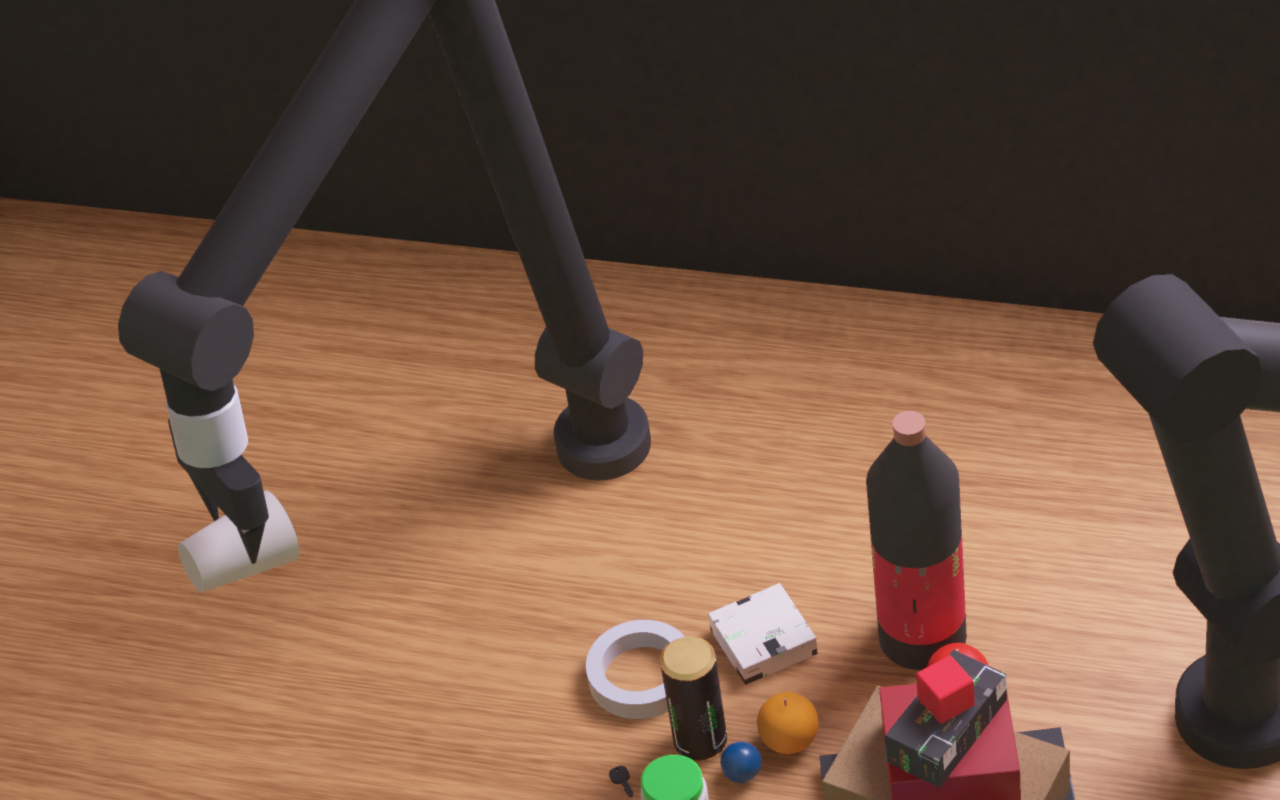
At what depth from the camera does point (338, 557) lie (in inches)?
121.90

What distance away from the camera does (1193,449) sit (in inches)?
96.65

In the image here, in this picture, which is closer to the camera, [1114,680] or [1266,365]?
[1266,365]

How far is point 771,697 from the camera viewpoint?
2.842 meters

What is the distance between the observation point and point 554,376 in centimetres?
305.4

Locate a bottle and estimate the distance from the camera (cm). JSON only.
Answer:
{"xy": [916, 546], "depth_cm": 277.2}

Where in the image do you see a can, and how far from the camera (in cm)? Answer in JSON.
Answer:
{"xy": [693, 698], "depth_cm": 278.4}

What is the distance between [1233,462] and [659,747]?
686 millimetres

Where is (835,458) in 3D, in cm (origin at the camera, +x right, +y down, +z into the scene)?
(20.8, 6.2, 311.6)

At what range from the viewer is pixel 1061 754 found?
2720 mm

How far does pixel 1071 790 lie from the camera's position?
2.764 metres

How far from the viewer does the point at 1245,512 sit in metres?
2.536

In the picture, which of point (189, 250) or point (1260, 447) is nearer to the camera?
point (1260, 447)

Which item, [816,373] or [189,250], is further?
[189,250]

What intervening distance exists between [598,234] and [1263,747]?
39.51 inches

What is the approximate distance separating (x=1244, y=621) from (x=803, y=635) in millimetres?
481

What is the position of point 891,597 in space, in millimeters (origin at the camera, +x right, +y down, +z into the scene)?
(244, 191, 2841)

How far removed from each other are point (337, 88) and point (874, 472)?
63.3 cm

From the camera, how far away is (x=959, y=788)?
2.661 m
